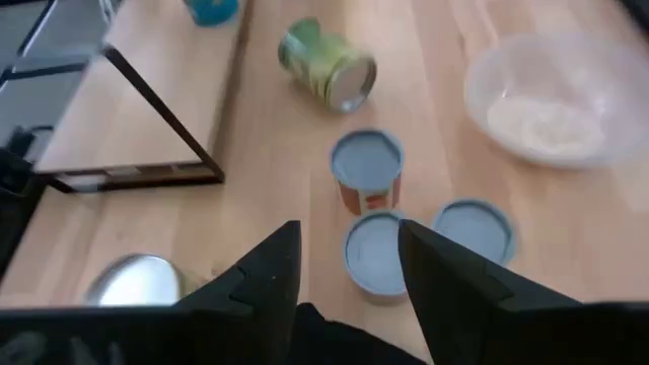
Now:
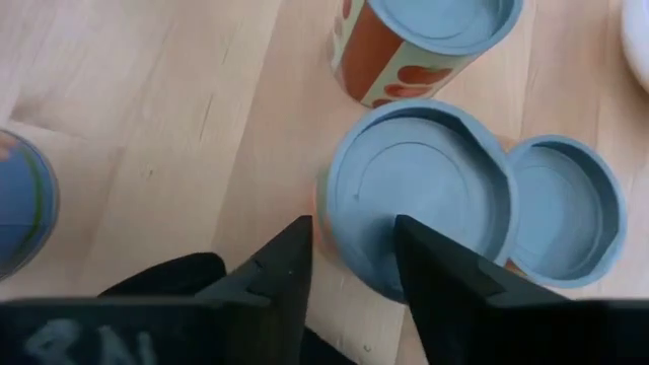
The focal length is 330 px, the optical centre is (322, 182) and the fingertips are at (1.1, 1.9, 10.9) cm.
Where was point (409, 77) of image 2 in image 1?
[371, 200]
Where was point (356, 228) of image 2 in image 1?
[364, 275]
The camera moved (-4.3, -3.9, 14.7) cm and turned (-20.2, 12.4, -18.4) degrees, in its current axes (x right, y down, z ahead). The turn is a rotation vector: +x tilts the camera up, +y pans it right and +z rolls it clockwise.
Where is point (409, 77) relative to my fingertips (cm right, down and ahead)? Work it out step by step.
Same point in image 1: (371, 200)
Lens distortion: small
Without the rotation = (371, 200) rotated by (20.2, -12.4, 18.4) degrees = (311, 86)
Shift in x = 311 - 409 = -98 px
Pixels from centre = 311 - 322 = -11 px
Depth = (focal length * move right - pixels from centre * move ahead) / shift = (330 * (-4.3) - (-11) * 14.7) / (-98) = (-1419 - (-161.7)) / (-98) = -1257.3 / (-98) = 12.8 cm
Right of the camera = (x - centre x) * depth / focal length = (409 - 322) * 12.8 / 330 = 3.4 cm
Down from the camera = (y - centre y) * depth / focal length = (77 - 182) * 12.8 / 330 = -4.1 cm
From the fingertips = (right, down, depth) - fingertips = (3.4, -4.1, 12.8) - (1.1, 1.9, 10.9) = (2.3, -6.0, 1.9) cm
Between the fingers? no
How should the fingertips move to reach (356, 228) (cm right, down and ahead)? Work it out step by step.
Same point in image 1: (364, 275)
Lens distortion: small
Without the rotation = (364, 275) rotated by (20.2, -12.4, 18.4) degrees = (280, 155)
Shift in x = 280 - 356 = -76 px
Pixels from centre = 280 - 322 = -42 px
Depth = (focal length * move right - pixels from centre * move ahead) / shift = (330 * (-4.3) - (-42) * 14.7) / (-76) = (-1419 - (-617.4)) / (-76) = -801.6 / (-76) = 10.5 cm
Right of the camera = (x - centre x) * depth / focal length = (356 - 322) * 10.5 / 330 = 1.1 cm
Down from the camera = (y - centre y) * depth / focal length = (228 - 182) * 10.5 / 330 = 1.5 cm
From the fingertips = (right, down, depth) - fingertips = (1.1, 1.5, 10.5) - (1.1, 1.9, 10.9) = (0.0, -0.4, -0.4) cm
Between the fingers? yes
